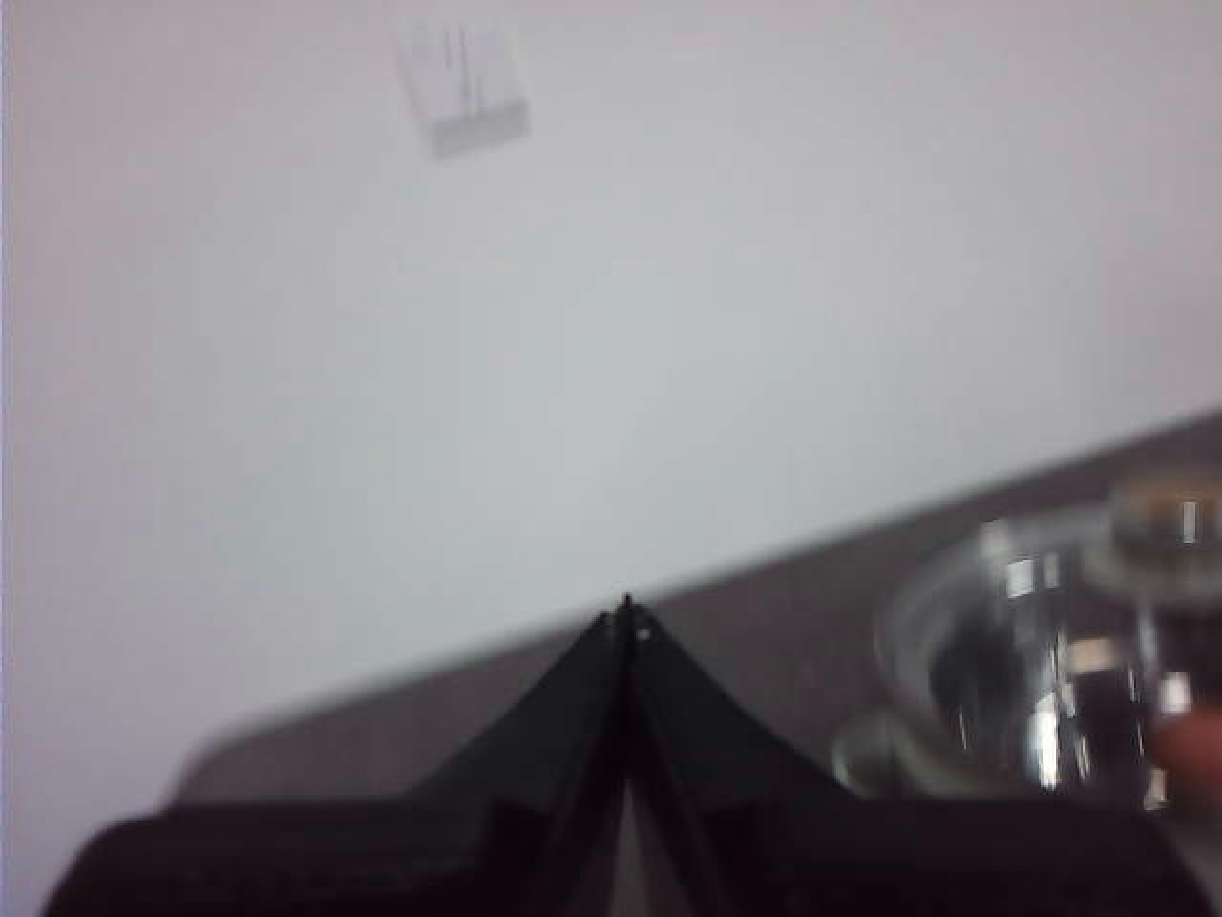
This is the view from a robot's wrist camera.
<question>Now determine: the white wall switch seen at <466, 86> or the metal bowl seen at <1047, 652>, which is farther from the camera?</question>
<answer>the white wall switch</answer>
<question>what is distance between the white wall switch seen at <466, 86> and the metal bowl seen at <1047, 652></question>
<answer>I'd say 23.5 inches.</answer>
